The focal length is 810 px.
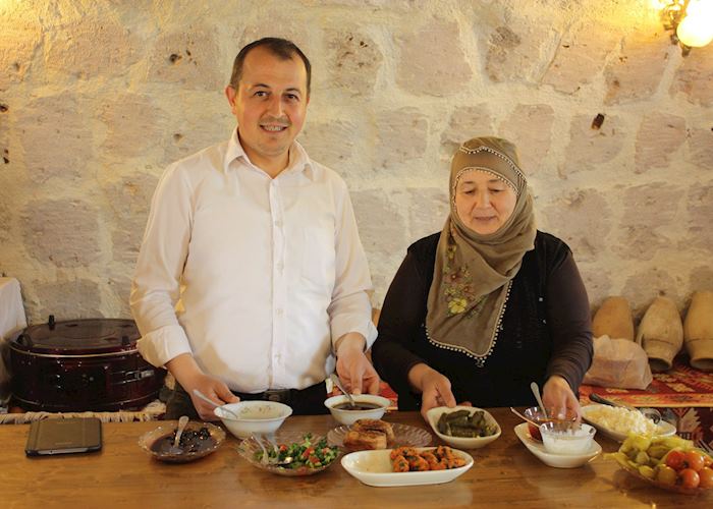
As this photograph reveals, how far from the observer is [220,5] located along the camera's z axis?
11.7 feet

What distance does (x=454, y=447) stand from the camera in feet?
6.04

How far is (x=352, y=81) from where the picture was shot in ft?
12.2

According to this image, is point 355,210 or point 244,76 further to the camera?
point 355,210

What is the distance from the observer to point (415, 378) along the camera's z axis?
2.18 metres

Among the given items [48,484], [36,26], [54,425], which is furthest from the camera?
[36,26]

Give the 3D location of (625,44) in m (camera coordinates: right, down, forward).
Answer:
(1.28, -1.00, 3.85)

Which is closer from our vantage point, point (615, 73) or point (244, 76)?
point (244, 76)

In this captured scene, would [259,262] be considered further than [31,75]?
No

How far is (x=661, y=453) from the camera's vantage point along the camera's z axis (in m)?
1.67

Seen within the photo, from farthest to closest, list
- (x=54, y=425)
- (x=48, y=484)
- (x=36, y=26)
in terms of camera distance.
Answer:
(x=36, y=26), (x=54, y=425), (x=48, y=484)

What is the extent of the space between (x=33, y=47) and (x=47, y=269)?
0.98 meters

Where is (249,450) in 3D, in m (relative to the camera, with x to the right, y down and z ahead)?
(-0.23, 0.42, 1.72)

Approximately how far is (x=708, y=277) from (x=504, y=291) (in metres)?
2.22

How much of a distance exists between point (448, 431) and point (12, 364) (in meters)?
2.12

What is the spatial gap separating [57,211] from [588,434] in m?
2.68

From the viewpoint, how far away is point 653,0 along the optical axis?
3.81 metres

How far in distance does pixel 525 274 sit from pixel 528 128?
167 cm

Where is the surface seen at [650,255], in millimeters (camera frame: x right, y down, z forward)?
(1471, 3, 4039)

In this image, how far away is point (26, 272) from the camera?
366 cm

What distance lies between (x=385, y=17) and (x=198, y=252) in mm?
1959

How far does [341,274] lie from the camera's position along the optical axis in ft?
7.63

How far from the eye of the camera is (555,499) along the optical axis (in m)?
1.58
